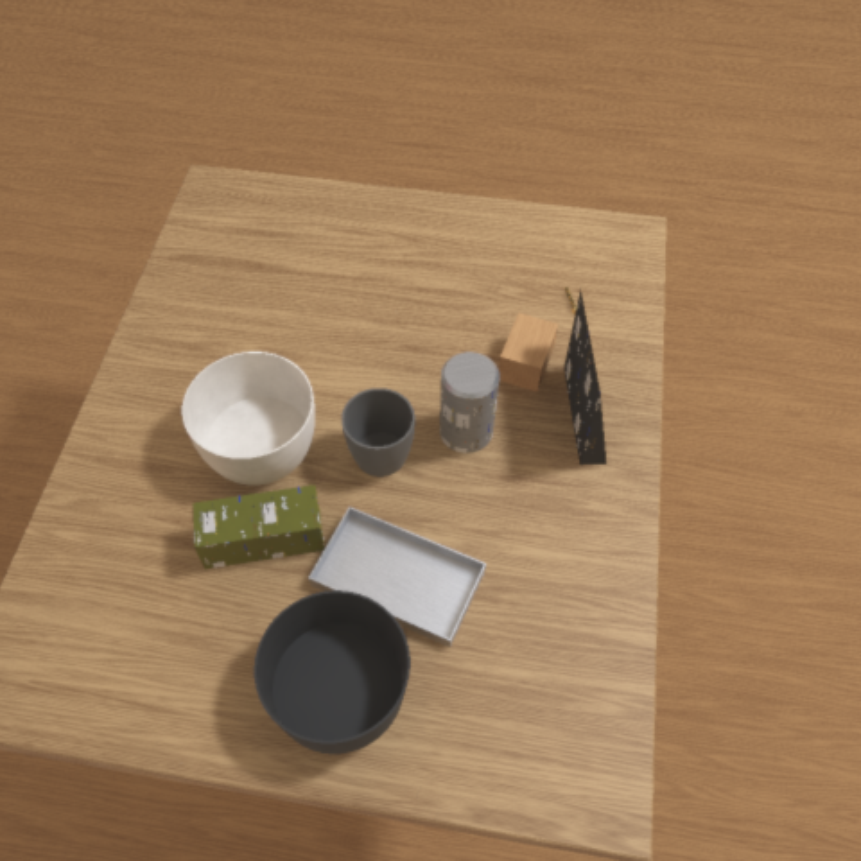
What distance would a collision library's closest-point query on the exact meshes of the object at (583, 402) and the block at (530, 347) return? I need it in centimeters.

Around 2.1 centimeters

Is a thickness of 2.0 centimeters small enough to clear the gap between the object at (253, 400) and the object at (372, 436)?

Yep

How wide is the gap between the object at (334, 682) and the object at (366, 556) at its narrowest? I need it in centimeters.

Around 1.5 centimeters

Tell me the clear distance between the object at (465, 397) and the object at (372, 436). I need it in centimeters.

Around 3.4 centimeters

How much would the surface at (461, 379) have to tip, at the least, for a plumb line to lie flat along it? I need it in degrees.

Around 89°

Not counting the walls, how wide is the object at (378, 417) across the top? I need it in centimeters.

Around 7.8 centimeters

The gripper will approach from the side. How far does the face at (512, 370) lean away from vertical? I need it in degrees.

Around 1°

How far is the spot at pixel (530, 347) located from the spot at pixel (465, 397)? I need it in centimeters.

Around 16.9 centimeters

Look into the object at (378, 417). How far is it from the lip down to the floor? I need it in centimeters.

Around 7.5 centimeters

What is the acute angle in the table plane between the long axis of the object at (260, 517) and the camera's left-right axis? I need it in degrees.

Around 10°

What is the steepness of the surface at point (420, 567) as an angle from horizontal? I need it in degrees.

Around 0°

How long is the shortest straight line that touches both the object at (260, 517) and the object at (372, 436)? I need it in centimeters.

Around 6.1 centimeters

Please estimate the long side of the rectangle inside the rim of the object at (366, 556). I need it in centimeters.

Around 16.7 centimeters

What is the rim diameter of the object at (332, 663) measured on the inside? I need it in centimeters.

Around 14.8 centimeters

